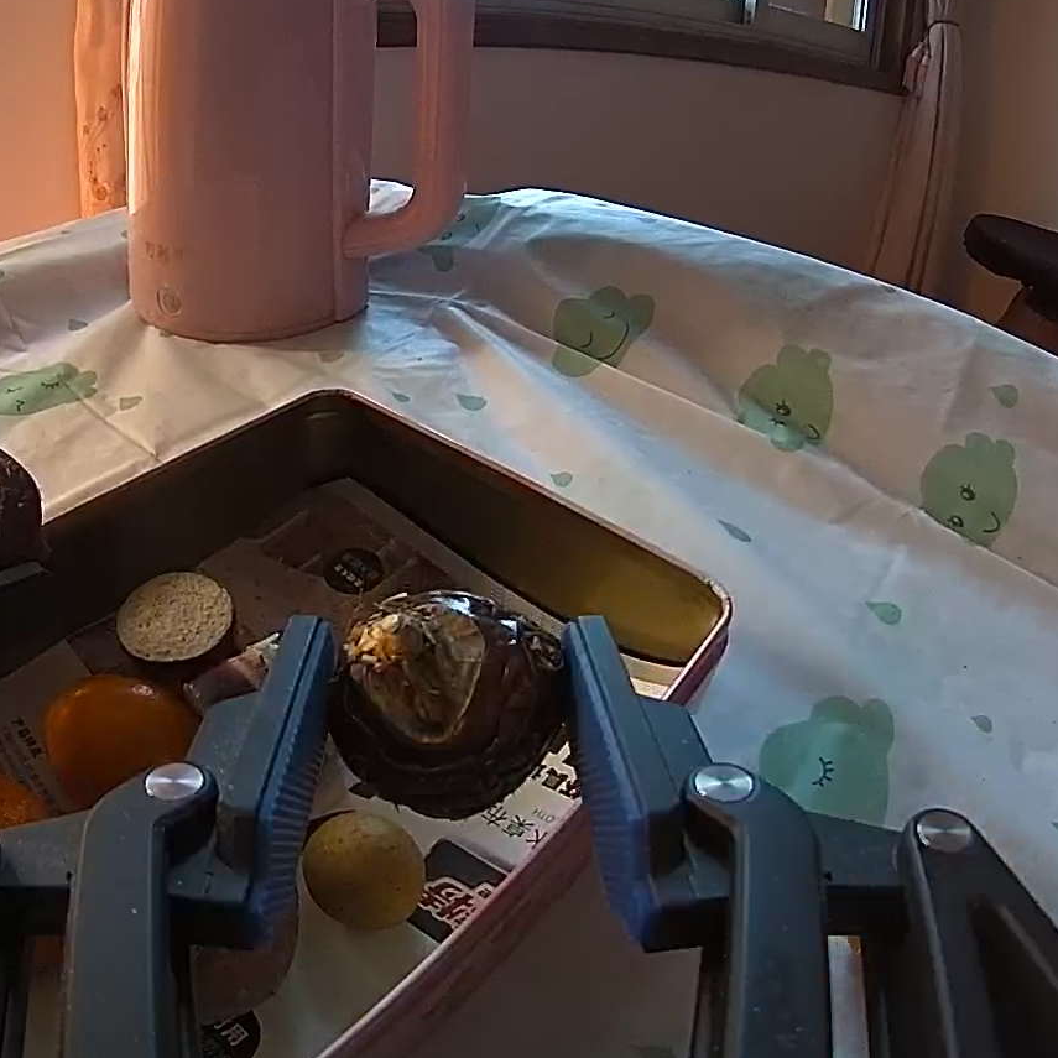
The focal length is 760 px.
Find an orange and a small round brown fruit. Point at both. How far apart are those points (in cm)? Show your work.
Orange: at (105, 729), depth ≈ 15.0 cm
Small round brown fruit: at (448, 701), depth ≈ 10.3 cm
Offset across the image ≈ 8.1 cm
Depth offset = 15.0 − 10.3 = 4.7 cm
Straight-line distance = √(offset across the image² + depth offset²) = √(8.1² + 4.7²) = 9.4 cm
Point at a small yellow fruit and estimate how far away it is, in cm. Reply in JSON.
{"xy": [359, 863], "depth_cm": 13.7}
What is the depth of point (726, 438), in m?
0.30
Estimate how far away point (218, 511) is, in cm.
23.5
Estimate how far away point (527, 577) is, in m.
0.23
